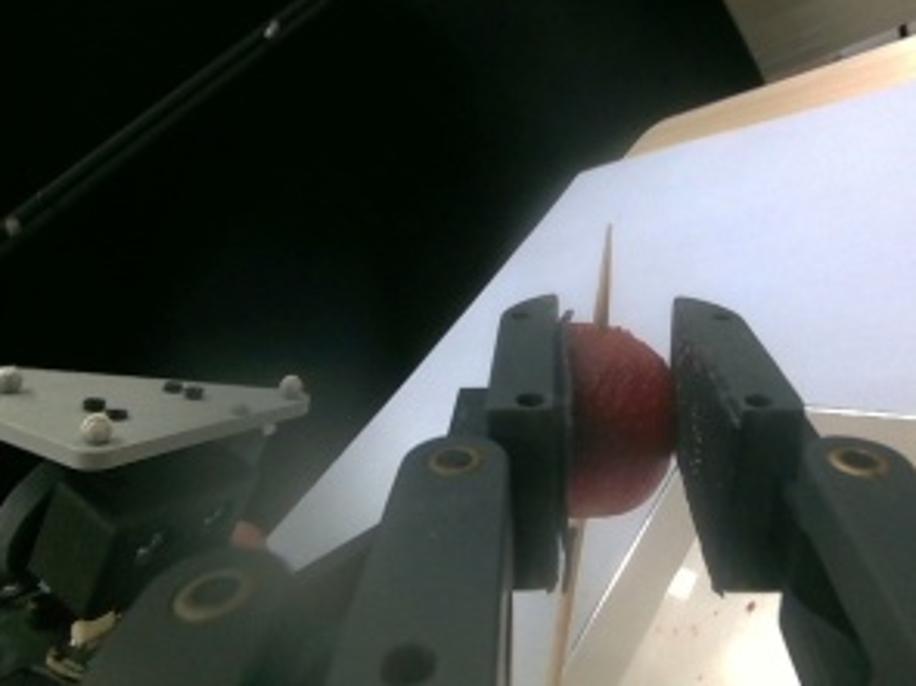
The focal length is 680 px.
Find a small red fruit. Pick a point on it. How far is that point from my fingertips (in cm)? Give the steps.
Where the fingertips would meet: pixel (608, 352), depth ≈ 11.2 cm
Small red fruit: pixel (622, 380), depth ≈ 9.8 cm
Ahead = object depth − fingertip depth = 9.8 − 11.2 = -1.4 cm
Right of the fingertips ≈ 0.1 cm
Down from the fingertips ≈ 0.3 cm
Total distance = √(ahead² + right² + down²) = √((-1.4)² + 0.1² + 0.3²) = 1.4 cm
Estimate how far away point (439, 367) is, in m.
0.50
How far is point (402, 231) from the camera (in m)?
1.14
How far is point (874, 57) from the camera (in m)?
0.46
